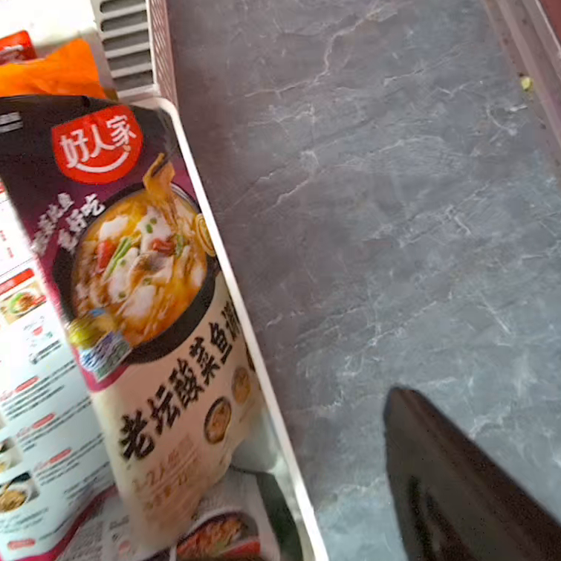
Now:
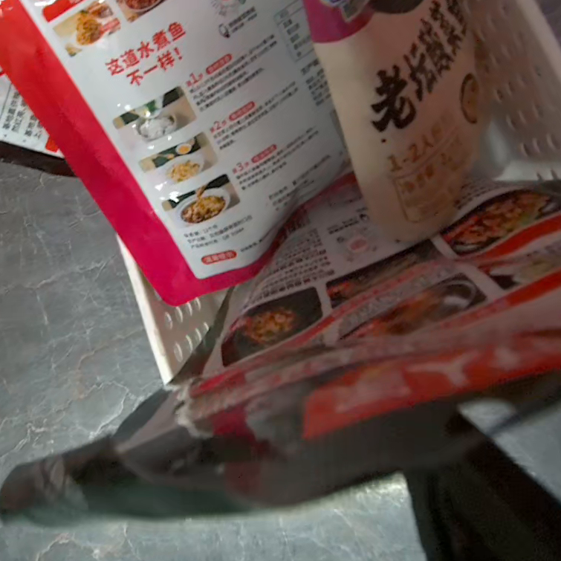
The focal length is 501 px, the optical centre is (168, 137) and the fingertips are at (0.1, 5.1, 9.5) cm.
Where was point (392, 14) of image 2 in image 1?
[146, 363]
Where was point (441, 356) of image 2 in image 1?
out of view
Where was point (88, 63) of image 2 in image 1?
out of view
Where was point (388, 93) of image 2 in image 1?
[130, 432]
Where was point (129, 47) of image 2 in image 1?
out of view
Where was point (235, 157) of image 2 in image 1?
[36, 458]
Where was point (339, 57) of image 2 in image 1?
[97, 402]
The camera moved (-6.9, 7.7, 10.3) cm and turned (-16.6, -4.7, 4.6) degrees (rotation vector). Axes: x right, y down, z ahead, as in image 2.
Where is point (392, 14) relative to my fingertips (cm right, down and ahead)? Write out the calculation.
Same point in image 1: (146, 363)
Lens distortion: small
With the camera's turn undone = (146, 363) rotated by (16.6, 4.7, -4.6) degrees = (199, 204)
Parallax in x = 199 - 392 = -193 px
Pixels from centre = 199 - 168 = 31 px
Depth = (focal length * move right - pixels from centre * move ahead) / parallax = (501 * (-6.9) - 31 * 10.3) / (-193) = (-3456.9 - 319.3) / (-193) = -3776.2 / (-193) = 19.6 cm
Right of the camera ~ 8.8 cm
Down from the camera ~ -4.5 cm
Offset = (right, down, depth) - fingertips = (8.8, -4.5, 19.6) - (0.1, 5.1, 9.5) = (8.7, -9.6, 10.1) cm
Between the fingers? no
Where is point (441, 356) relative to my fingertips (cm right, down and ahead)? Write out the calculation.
Same point in image 1: out of view, so can't triangulate
Depth by eye ~ 8.4 cm
Right of the camera ~ 4.6 cm
Down from the camera ~ 3.4 cm
Offset = (right, down, depth) - fingertips = (4.6, 3.4, 8.4) - (0.1, 5.1, 9.5) = (4.5, -1.7, -1.1) cm
Between the fingers? no
